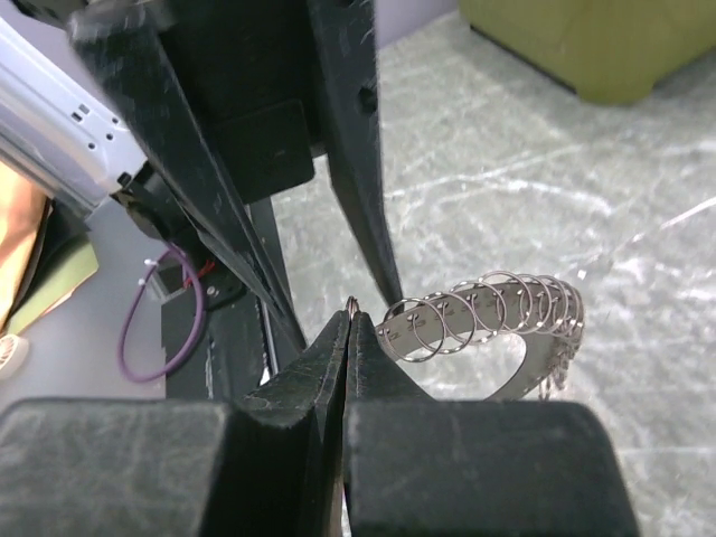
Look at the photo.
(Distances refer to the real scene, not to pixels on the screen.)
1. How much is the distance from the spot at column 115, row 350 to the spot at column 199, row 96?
~47.7 cm
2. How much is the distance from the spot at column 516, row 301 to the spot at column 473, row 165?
~34.8 cm
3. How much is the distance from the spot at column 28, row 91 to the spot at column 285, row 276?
~28.5 cm
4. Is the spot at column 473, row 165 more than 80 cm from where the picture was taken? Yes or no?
No
